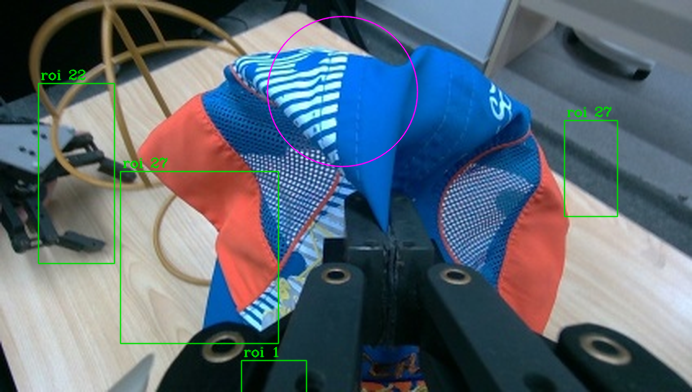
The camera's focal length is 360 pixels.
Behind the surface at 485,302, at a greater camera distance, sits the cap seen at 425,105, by 0.047 meters.
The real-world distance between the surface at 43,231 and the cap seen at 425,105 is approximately 0.411 meters.
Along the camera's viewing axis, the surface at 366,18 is 1.814 meters out.
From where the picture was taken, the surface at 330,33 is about 0.654 meters away.
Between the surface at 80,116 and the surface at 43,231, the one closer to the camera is the surface at 43,231.
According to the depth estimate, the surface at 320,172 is 0.124 meters from the camera.
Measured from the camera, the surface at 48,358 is 0.329 meters away.
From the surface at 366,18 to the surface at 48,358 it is 1.864 meters.
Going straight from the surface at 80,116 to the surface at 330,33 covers 0.429 meters.
